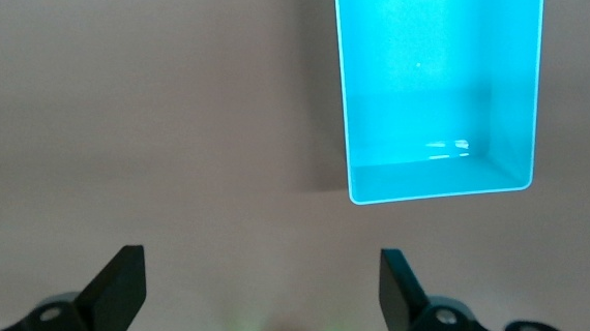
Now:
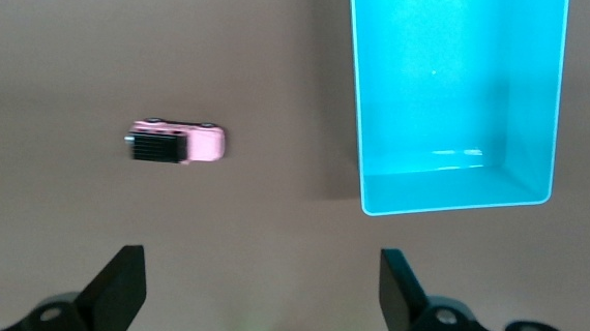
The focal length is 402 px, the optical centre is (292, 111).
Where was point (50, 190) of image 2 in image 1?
[42, 188]
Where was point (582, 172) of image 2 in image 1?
[563, 159]
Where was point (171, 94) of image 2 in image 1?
[161, 90]
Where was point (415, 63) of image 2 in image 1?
[400, 56]
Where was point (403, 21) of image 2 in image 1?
[387, 14]
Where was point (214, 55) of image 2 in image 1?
[203, 51]
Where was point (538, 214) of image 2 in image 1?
[522, 202]
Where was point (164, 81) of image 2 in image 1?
[154, 77]
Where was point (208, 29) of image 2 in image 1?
[197, 25]
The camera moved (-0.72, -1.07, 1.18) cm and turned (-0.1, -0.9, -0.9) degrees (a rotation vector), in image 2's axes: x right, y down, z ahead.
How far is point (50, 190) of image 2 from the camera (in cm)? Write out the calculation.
Match in image 1: (42, 188)
Lens distortion: small
Without the rotation = (42, 188) rotated by (0.1, 0.9, 0.9) degrees = (50, 183)
Disparity in y = 183 - 190 = -7 px, too small to triangulate
Depth ~ 63.5 cm
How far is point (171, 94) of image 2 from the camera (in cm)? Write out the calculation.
Match in image 1: (161, 90)
Lens distortion: small
Without the rotation = (161, 90) rotated by (0.1, 0.9, 0.9) degrees = (168, 87)
Disparity in y = 87 - 94 = -7 px, too small to triangulate
Depth ~ 58.9 cm
